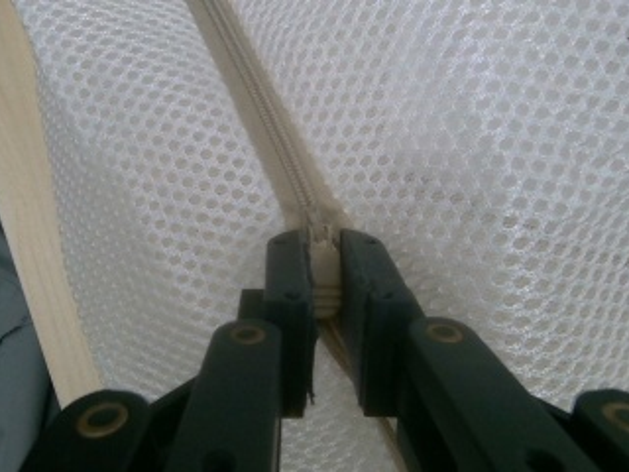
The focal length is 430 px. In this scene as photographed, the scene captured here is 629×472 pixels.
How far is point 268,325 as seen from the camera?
0.070 m

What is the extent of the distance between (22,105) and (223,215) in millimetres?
116

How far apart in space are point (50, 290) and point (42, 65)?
0.251 feet

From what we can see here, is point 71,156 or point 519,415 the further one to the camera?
point 71,156

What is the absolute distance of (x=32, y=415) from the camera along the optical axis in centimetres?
19.2

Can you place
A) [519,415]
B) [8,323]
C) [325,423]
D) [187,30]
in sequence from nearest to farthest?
1. [519,415]
2. [325,423]
3. [187,30]
4. [8,323]

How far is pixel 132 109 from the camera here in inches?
3.93

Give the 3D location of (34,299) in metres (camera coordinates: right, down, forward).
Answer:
(-0.099, 0.023, 0.143)

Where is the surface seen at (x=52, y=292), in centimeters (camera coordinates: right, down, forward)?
(-9.2, 2.0, 14.2)

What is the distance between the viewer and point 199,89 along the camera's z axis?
106 millimetres

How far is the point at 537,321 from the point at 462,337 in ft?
0.224

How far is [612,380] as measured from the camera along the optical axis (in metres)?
0.110

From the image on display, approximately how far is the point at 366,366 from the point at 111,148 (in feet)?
0.247

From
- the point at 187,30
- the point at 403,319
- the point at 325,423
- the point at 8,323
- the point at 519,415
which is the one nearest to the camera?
the point at 519,415

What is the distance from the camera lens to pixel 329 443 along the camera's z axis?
0.095 meters

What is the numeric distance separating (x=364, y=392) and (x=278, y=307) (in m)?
0.022

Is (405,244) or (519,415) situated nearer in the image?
(519,415)

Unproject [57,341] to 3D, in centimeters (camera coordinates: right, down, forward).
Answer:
(-8.8, 3.6, 14.0)

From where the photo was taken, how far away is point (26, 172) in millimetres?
149

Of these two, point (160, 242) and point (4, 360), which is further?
point (4, 360)

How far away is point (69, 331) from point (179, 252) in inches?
2.96

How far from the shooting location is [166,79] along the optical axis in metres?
0.105

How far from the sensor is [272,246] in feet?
0.294
